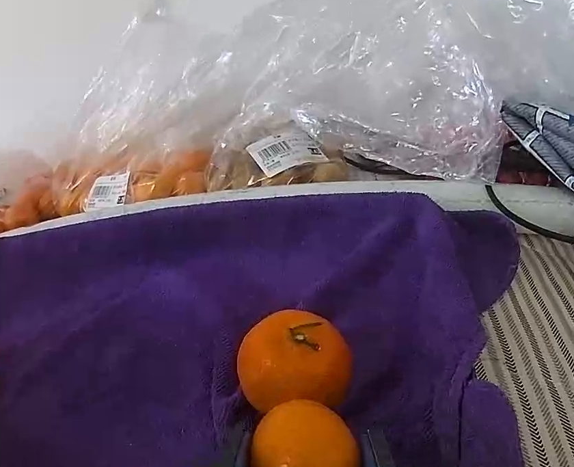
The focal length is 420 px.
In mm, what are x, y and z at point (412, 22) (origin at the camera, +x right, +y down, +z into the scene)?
(81, -149, 255)

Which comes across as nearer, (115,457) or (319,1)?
(115,457)

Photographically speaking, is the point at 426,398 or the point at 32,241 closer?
the point at 426,398

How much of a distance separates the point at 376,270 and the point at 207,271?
9.6 cm

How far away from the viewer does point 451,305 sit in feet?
0.506

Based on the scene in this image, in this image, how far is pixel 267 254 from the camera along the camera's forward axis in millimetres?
241

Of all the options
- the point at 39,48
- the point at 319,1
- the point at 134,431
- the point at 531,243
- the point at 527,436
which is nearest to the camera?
the point at 527,436

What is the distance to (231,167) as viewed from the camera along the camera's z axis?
317 mm

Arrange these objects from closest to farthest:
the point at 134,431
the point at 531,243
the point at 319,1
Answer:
the point at 134,431, the point at 531,243, the point at 319,1

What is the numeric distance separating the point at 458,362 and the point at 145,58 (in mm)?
375

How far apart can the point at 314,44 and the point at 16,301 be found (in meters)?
0.299

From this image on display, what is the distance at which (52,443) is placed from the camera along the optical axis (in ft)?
0.510

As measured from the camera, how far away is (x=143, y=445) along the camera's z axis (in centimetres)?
15.0

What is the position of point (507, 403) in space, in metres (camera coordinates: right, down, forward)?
(0.068, 0.049, 0.109)

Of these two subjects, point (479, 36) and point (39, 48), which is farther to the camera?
point (39, 48)

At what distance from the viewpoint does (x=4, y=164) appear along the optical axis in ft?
1.236

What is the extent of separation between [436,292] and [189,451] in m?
0.120

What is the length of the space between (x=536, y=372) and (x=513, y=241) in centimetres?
7.4

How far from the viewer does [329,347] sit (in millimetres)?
140

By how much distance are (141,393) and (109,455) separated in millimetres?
33

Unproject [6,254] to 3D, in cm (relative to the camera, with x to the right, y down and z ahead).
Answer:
(-21.9, 0.3, 27.9)

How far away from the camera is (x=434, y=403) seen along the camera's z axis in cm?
13.2

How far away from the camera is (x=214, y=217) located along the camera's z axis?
0.834ft
